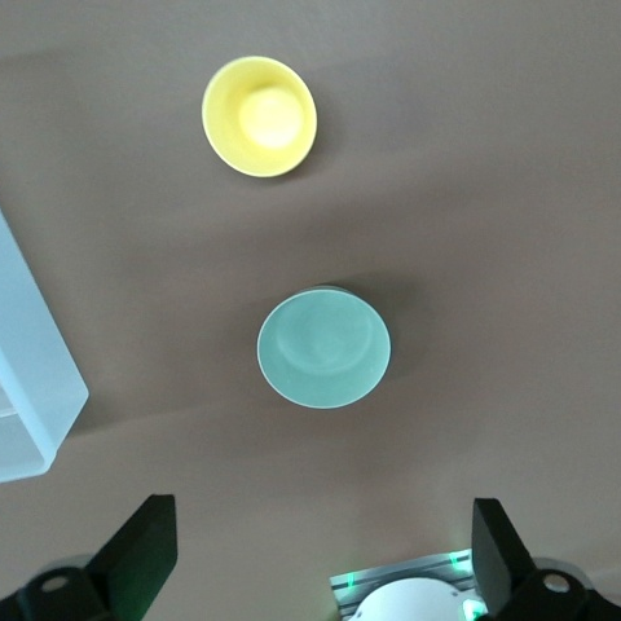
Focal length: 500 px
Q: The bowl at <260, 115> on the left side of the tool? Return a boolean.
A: true
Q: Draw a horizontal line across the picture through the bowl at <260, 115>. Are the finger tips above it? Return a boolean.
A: False.
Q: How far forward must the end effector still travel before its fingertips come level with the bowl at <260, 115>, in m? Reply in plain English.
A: Depth-wise, along the approach, the bowl at <260, 115> lies in front of the fingers by 0.258 m.
